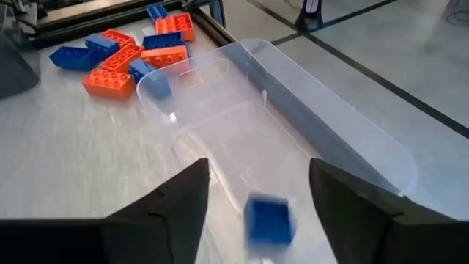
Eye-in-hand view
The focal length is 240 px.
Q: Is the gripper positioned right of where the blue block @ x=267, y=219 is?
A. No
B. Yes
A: A.
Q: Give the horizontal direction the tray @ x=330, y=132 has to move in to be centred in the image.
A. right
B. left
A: B.
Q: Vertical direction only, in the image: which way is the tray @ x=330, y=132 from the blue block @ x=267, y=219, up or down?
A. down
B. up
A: B.
